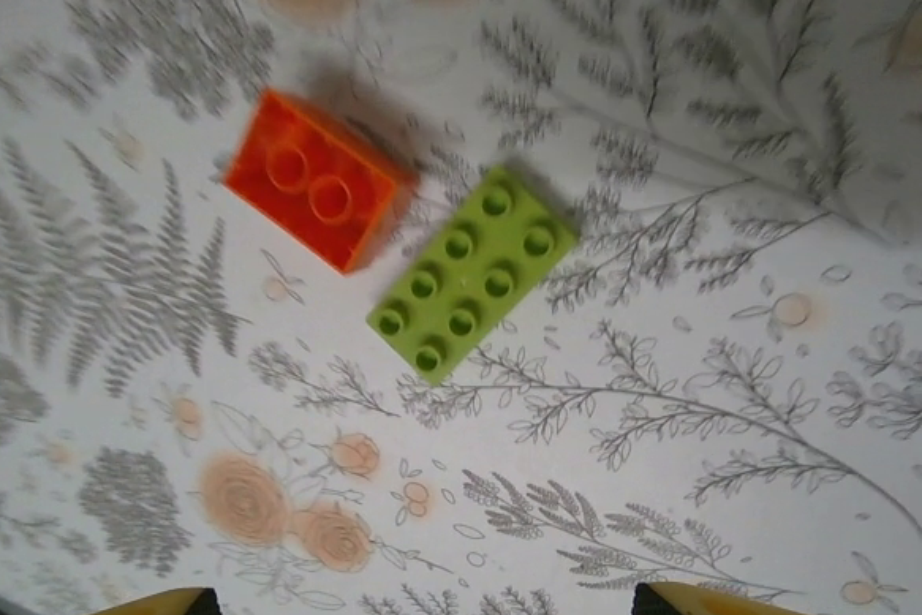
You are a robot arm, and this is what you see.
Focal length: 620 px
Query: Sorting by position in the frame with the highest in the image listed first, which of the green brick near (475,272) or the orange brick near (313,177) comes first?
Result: the orange brick
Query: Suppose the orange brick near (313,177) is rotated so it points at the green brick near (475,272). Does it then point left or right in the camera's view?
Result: right
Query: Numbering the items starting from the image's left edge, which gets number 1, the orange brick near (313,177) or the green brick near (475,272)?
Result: the orange brick
